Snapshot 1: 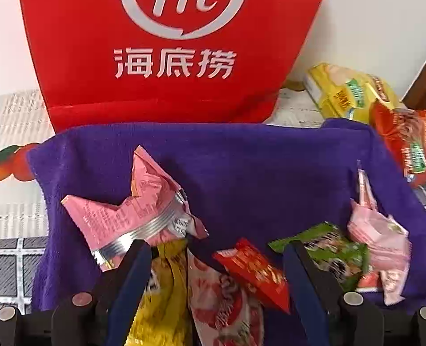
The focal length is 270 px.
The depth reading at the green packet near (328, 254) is 0.18 m.
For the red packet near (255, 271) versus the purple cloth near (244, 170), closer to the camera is the red packet.
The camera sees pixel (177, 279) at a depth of 0.14 m.
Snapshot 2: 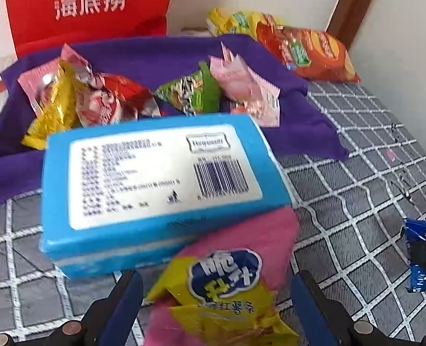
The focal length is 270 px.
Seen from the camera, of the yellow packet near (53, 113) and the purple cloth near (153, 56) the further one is the purple cloth.
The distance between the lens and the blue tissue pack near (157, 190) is 0.15 m.
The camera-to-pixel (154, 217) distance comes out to 0.14 m.
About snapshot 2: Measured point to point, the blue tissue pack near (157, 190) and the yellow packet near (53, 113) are 0.14 m apart.
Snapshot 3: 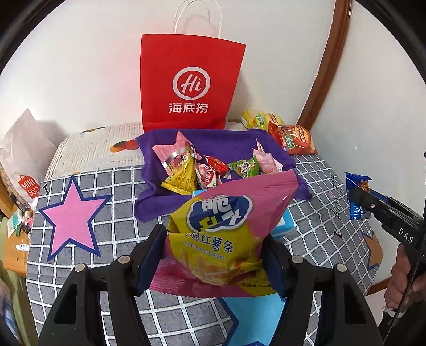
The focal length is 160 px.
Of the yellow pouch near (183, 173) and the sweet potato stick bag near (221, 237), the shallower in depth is the sweet potato stick bag.
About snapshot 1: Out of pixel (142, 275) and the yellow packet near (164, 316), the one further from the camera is the yellow packet near (164, 316).
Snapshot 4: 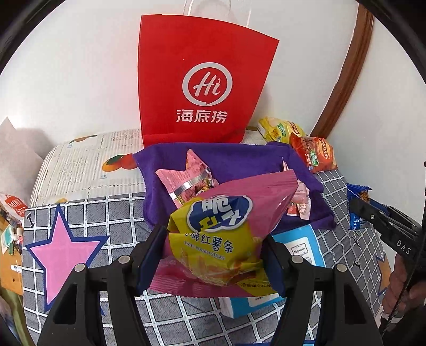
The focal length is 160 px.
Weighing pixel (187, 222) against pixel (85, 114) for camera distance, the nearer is pixel (187, 222).
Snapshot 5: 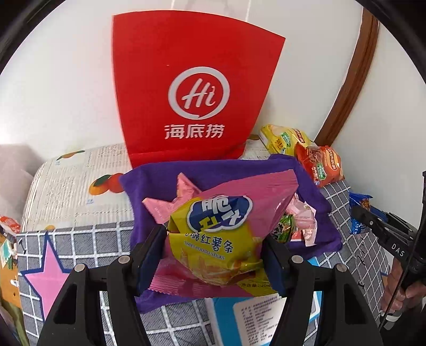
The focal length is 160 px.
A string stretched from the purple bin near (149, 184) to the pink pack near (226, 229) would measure 0.19 m.
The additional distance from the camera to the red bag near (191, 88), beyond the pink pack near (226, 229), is 0.10 m.
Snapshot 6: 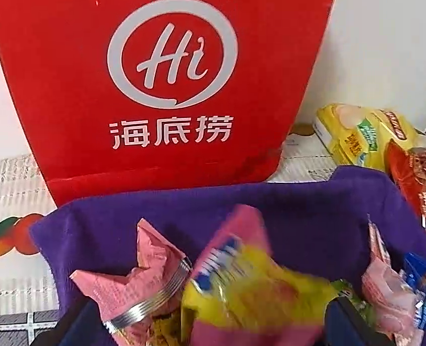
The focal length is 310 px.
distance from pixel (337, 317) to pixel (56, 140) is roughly 0.22 m
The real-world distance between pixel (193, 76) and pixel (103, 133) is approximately 0.08 m.
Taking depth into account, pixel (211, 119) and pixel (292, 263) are 0.14 m apart.
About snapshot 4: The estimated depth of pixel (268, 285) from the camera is 0.09 m.
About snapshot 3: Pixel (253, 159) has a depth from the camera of 0.32 m.
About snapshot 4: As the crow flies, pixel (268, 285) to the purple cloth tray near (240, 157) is 0.28 m.
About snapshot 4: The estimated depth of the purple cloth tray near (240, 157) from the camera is 0.35 m.
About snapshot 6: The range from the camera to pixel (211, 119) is 0.24 m.
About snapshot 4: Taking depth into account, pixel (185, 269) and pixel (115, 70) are 0.38 m apart.
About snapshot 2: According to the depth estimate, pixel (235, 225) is 0.16 m from the camera.
